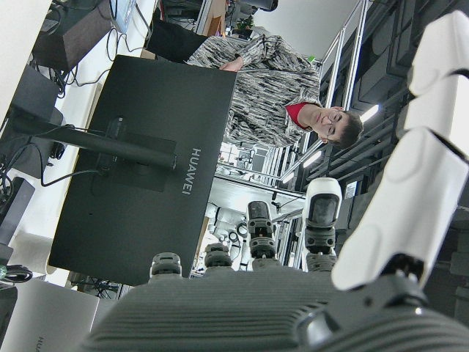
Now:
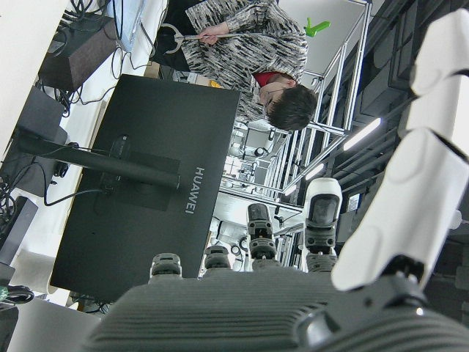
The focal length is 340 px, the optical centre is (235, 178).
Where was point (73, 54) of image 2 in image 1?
[67, 33]
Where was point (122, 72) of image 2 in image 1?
[117, 53]
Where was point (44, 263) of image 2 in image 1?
[42, 244]
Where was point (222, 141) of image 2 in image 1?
[218, 122]
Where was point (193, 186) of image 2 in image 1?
[189, 167]
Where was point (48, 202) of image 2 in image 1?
[45, 182]
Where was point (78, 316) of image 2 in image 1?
[77, 297]
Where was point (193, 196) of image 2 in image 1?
[190, 177]
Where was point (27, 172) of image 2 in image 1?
[23, 153]
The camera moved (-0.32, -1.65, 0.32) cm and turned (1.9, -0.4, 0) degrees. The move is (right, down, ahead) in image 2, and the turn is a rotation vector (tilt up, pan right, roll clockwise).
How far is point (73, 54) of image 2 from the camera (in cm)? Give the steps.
Match in image 1: (67, 33)
Lens distortion: small
Corrected for the turn = (67, 33) rotated by (-1.9, 0.4, 0) degrees = (72, 47)
Disparity in y = 47 − 54 = -7 px, too small to triangulate
Depth by eye ≈ 67.9 cm
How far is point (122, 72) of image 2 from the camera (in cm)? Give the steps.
Match in image 1: (117, 53)
Lens distortion: small
Corrected for the turn = (117, 53) rotated by (-1.9, 0.4, 0) degrees = (121, 66)
Disparity in y = 66 − 72 = -6 px, too small to triangulate
Depth by eye ≈ 112.6 cm
